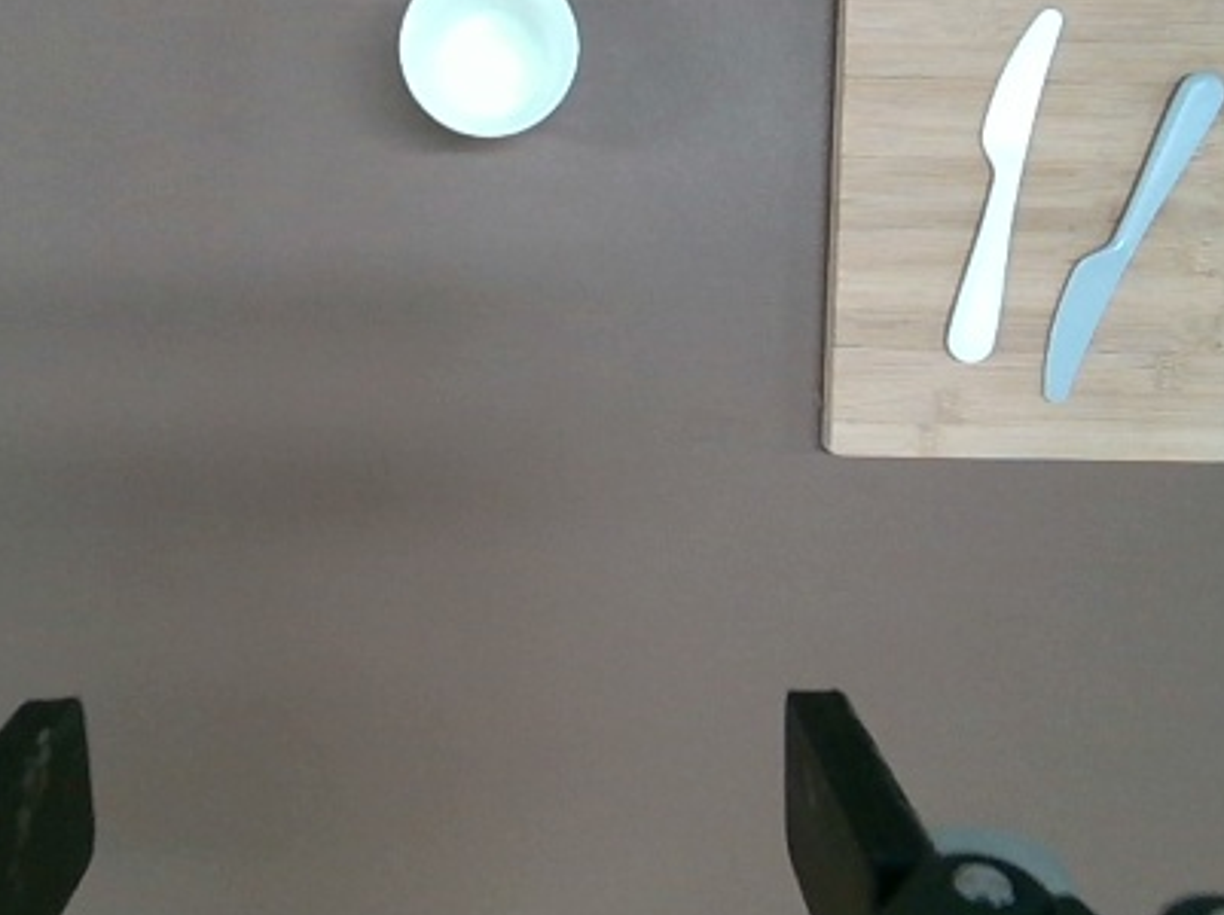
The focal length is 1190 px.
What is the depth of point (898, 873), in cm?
11.2
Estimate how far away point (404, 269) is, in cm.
59.2
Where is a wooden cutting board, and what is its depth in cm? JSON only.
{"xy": [1216, 364], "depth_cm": 57.7}
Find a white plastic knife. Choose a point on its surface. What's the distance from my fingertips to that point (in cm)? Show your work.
Where the fingertips would meet: at (436, 715), depth ≈ 16.4 cm
White plastic knife: at (1017, 89), depth ≈ 56.4 cm
Forward = object depth − fingertip depth = 56.4 − 16.4 = 40.0 cm
Right of the fingertips ≈ 25.2 cm
Down from the fingertips ≈ -15.4 cm
Straight-line distance = √(forward² + right² + down²) = √(40.0² + 25.2² + (-15.4)²) = 49.7 cm
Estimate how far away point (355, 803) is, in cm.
61.5
